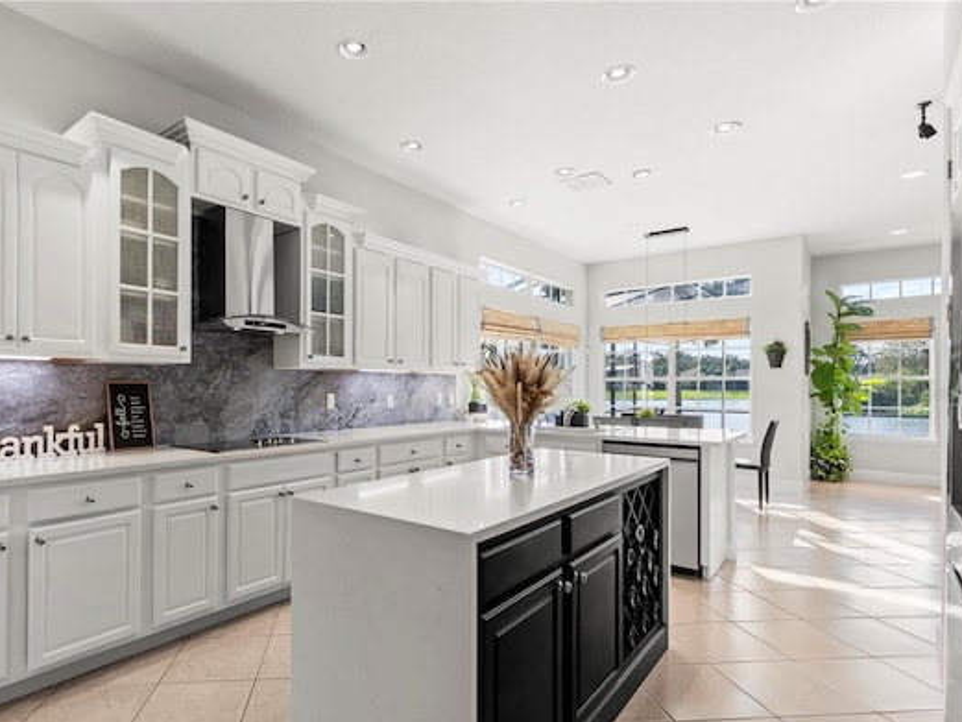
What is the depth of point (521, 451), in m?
2.299
